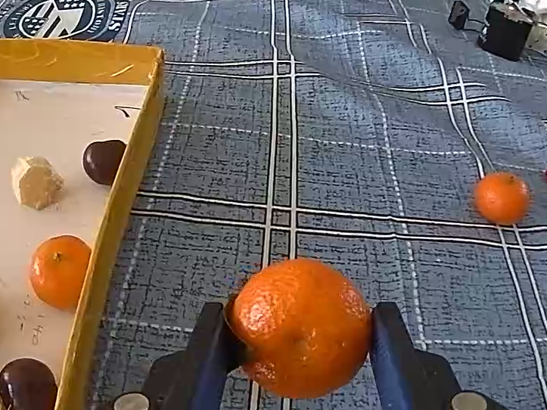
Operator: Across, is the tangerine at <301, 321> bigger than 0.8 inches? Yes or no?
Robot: Yes
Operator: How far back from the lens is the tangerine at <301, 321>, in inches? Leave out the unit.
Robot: 4.2
